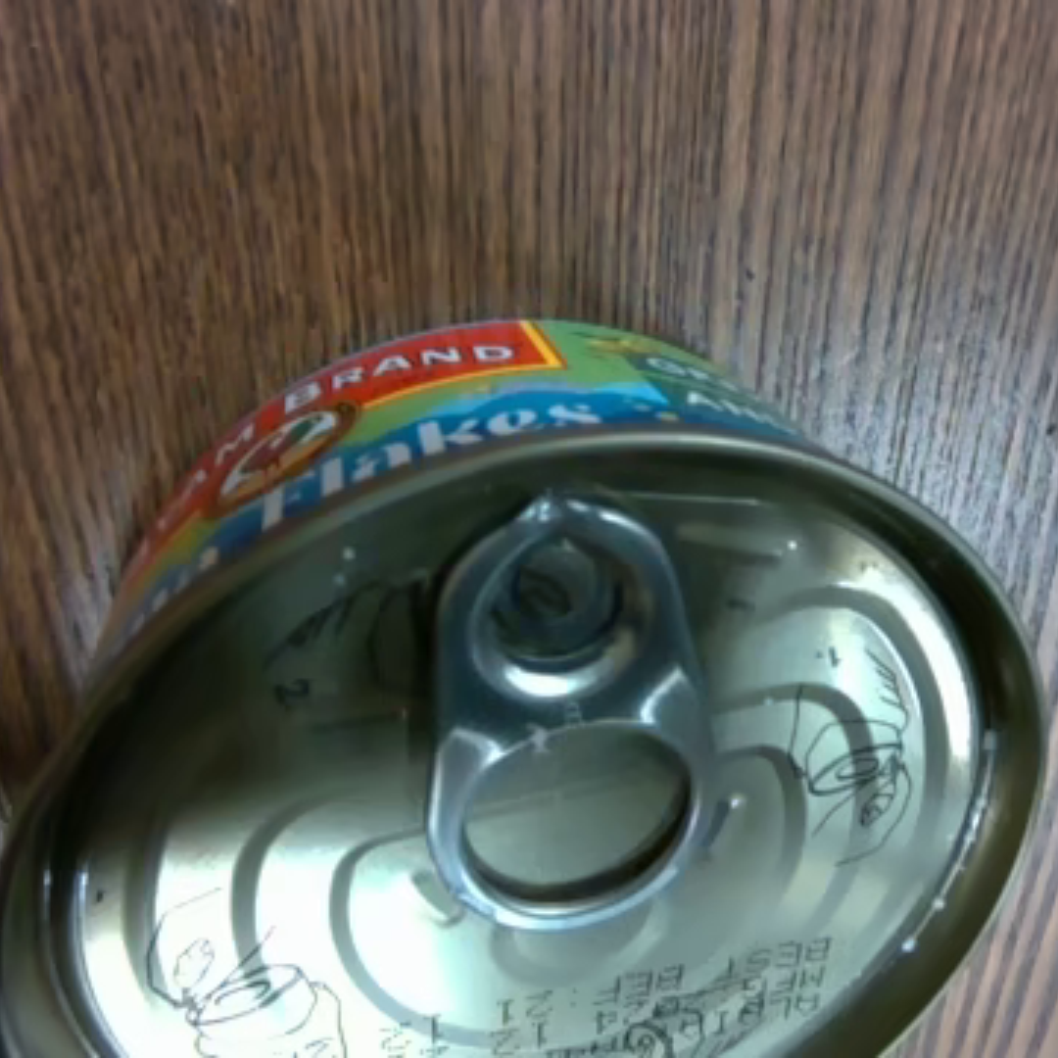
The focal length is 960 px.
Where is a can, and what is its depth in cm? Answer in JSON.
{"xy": [548, 765], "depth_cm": 6.7}
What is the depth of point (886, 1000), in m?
0.094
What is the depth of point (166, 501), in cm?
7.9
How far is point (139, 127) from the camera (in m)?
0.069
